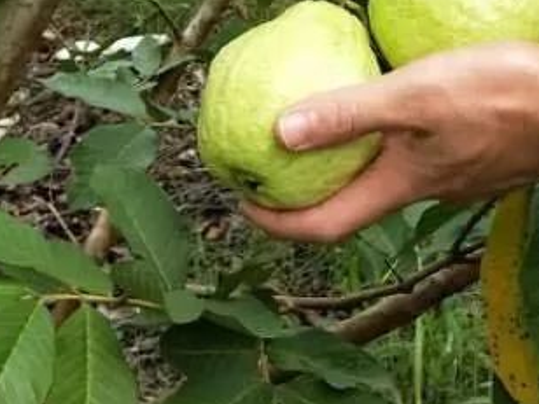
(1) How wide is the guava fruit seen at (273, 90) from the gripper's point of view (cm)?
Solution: 9 centimeters.
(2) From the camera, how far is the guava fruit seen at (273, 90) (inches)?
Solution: 36 inches.
